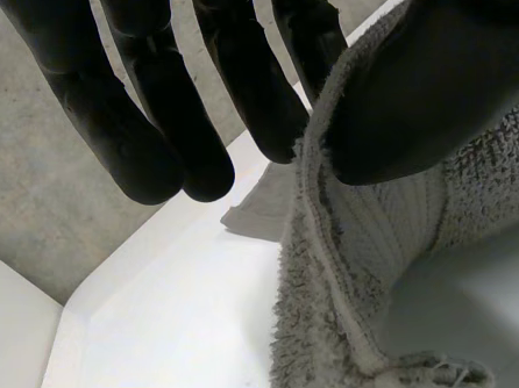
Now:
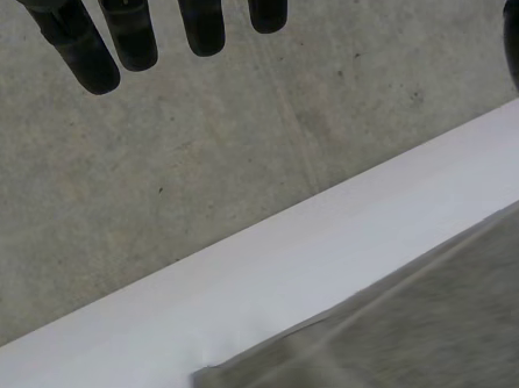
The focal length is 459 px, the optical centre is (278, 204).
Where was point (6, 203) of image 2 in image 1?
[63, 132]
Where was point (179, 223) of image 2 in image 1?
[223, 105]
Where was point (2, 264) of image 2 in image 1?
[81, 187]
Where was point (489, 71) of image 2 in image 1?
out of view
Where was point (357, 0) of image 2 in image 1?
out of view
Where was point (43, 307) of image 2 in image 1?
[129, 215]
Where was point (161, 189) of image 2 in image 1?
[195, 78]
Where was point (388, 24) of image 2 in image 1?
out of view
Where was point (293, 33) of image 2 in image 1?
out of view
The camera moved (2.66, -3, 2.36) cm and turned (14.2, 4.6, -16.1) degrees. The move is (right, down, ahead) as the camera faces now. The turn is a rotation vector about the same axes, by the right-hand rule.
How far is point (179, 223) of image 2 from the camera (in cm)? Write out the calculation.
Same point in image 1: (223, 105)
Lens distortion: small
Corrected for the turn = (223, 105) rotated by (-14.2, -4.6, 16.1) degrees = (201, 202)
Parallax in x = 201 − 179 = 22 px
Pixels from centre = 201 − 278 = -77 px
Depth = (focal length × move right − pixels from centre × move ahead) / parallax = (459 × 2.66 − (-77) × 2.36) / 22 = (1220.94 − (-181.72)) / 22 = 1402.66 / 22 = 63.8 cm
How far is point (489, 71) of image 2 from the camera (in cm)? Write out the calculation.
Same point in image 1: out of view, so can't triangulate
Depth by eye ≈ 76.6 cm
